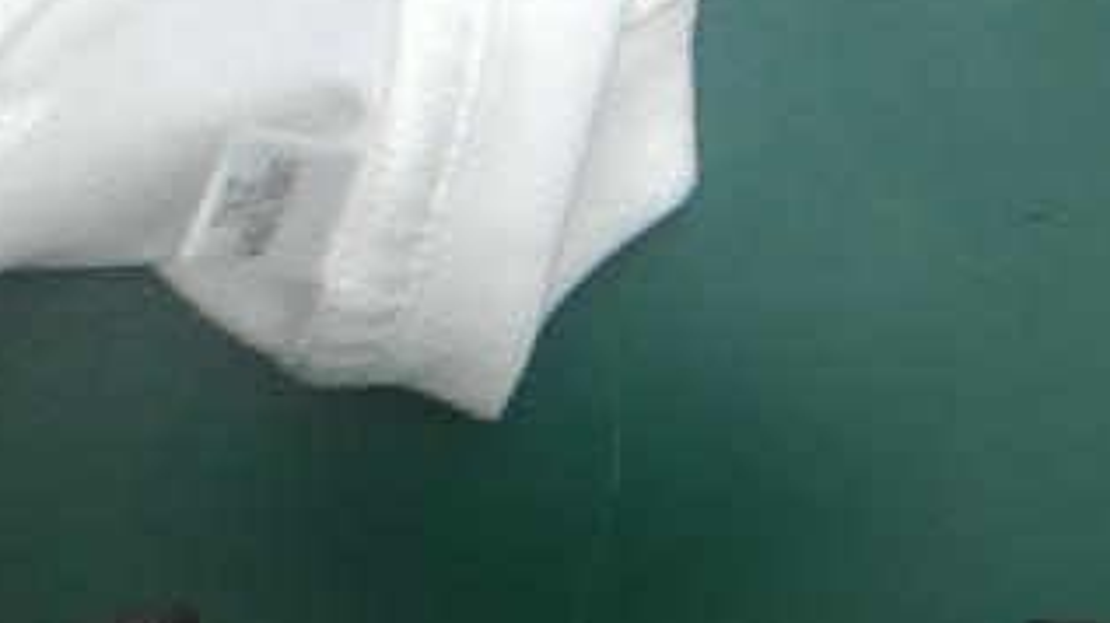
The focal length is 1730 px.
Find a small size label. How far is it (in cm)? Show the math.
Position in the image: (267, 211)
Edge pixels: (255, 270), (286, 137)
Apparent size = √((286 − 255)² + (270 − 137)²) = 137 px
Physical size ≈ 1.4 cm
Distance = focal length × physical size / apparent size = 1730 × 1.4 / 137 = 17.7 cm
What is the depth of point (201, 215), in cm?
17.3
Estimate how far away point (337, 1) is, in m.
0.187
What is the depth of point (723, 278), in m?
0.216
